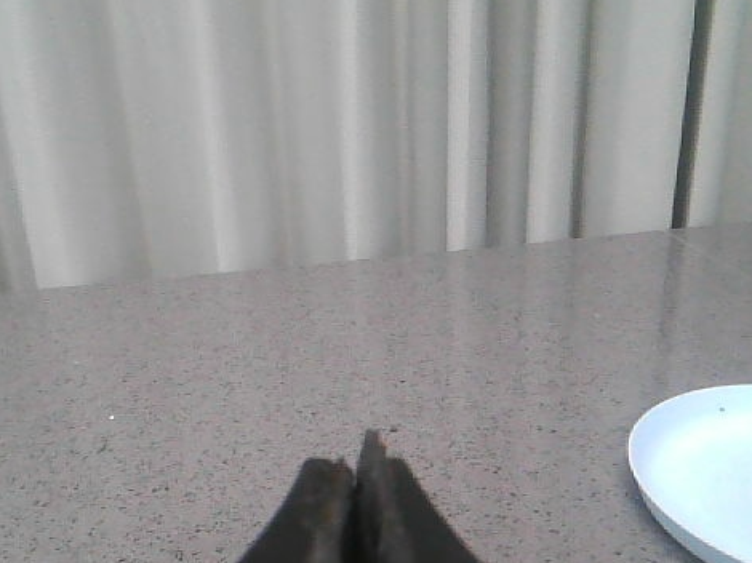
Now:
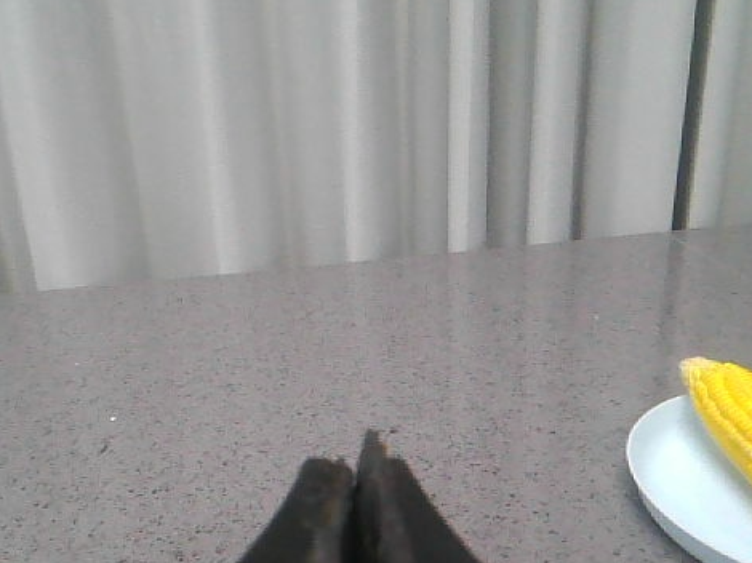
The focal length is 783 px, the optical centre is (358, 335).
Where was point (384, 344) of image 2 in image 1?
[384, 343]
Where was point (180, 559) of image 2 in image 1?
[179, 558]
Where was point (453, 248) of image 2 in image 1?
[452, 247]
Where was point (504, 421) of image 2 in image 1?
[505, 420]
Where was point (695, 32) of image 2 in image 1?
[695, 30]
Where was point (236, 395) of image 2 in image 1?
[235, 394]
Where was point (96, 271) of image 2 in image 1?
[95, 269]
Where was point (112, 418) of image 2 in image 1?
[111, 416]
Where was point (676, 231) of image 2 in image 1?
[675, 229]
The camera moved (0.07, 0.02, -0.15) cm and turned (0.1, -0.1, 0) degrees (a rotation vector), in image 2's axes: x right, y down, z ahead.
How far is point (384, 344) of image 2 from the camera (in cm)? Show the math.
Match in image 1: (384, 343)
Lens distortion: small
Without the rotation = (384, 343) rotated by (-0.1, 0.1, 0) degrees = (385, 344)
Disparity in x = 385 - 384 = 1 px, too small to triangulate
Estimated depth: about 61.9 cm
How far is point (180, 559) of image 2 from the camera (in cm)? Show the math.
Match in image 1: (179, 558)
Lens distortion: small
Without the rotation = (179, 558) rotated by (-0.1, 0.1, 0) degrees = (180, 559)
Disparity in x = 180 - 180 = 0 px, too small to triangulate
Estimated depth: about 39.7 cm
